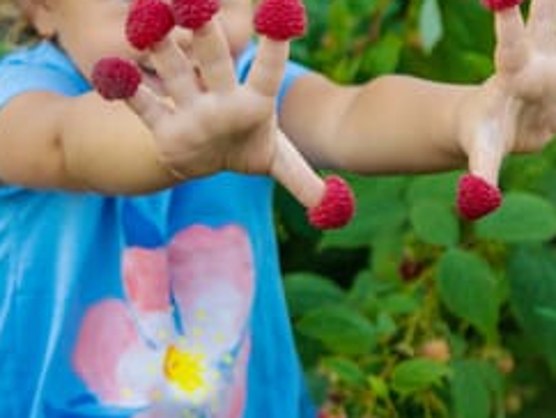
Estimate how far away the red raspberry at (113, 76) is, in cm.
128.0
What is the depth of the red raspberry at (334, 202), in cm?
126.6
